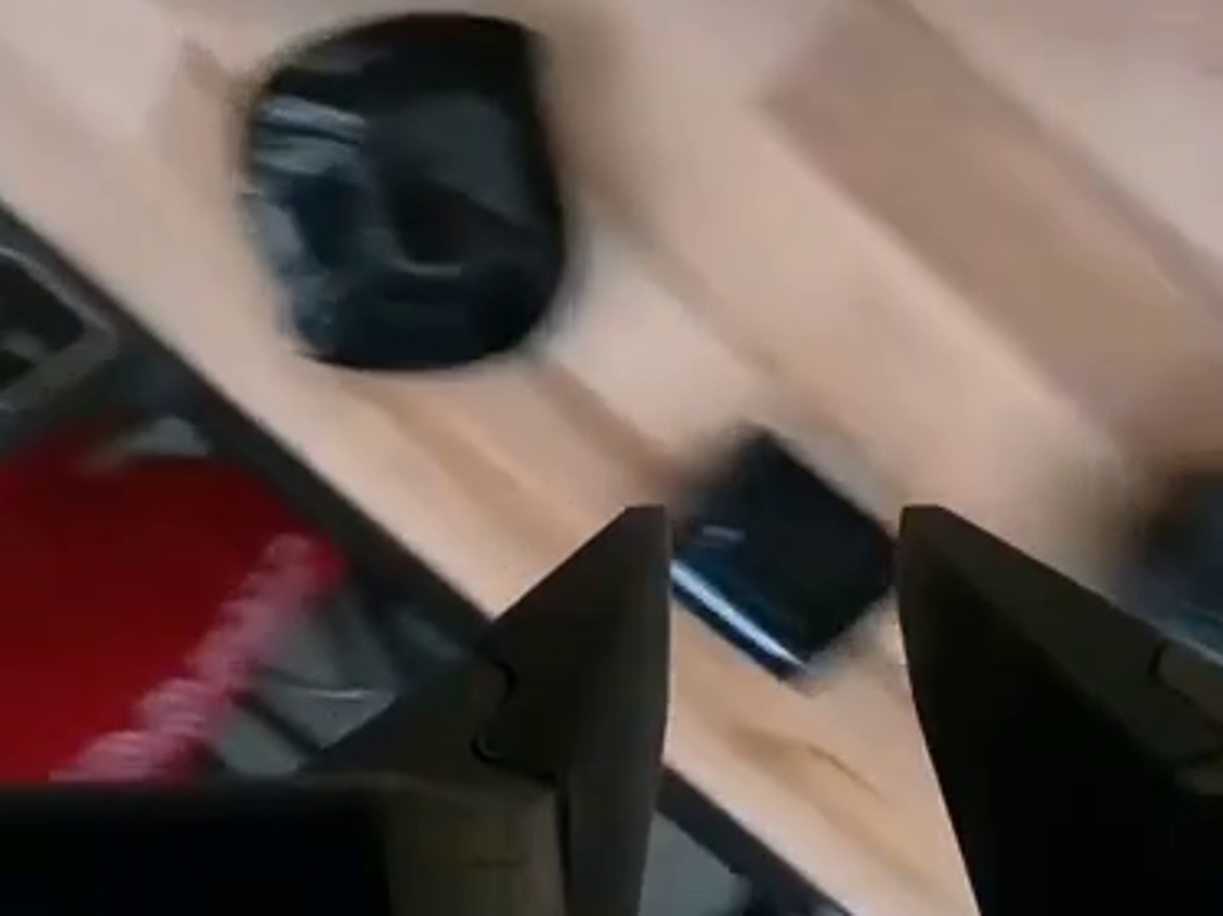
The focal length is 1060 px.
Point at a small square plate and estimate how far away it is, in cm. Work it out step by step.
Pixel: (776, 551)
Edge pixels: (691, 494), (856, 623)
Size in pixels = √((856 − 691)² + (623 − 494)²) = 209 px
True size ≈ 5.7 cm
Distance = focal length × true size / size in pixels = 1060 × 5.7 / 209 = 28.9 cm
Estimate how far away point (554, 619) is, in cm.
7.7
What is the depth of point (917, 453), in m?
0.27
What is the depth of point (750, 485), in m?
0.28
